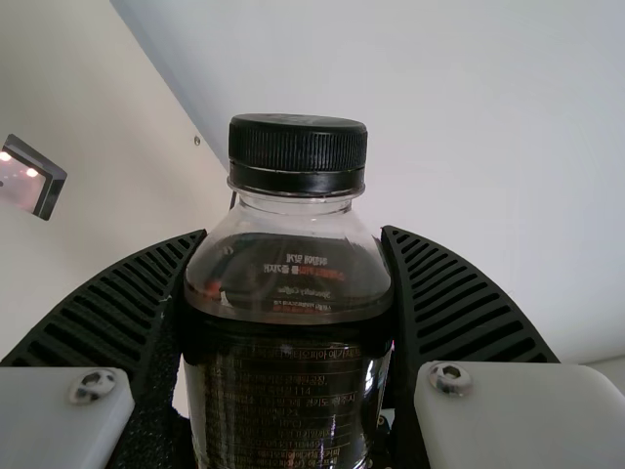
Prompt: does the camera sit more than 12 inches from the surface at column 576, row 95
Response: Yep.

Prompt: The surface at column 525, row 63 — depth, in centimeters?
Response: 50.7 centimeters.

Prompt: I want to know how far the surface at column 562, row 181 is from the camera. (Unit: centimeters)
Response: 71.0 centimeters.

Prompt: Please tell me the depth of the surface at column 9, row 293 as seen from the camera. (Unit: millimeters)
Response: 324 millimeters.

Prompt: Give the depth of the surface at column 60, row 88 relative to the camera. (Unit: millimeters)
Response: 370 millimeters.

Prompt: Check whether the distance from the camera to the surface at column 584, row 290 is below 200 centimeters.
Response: Yep.

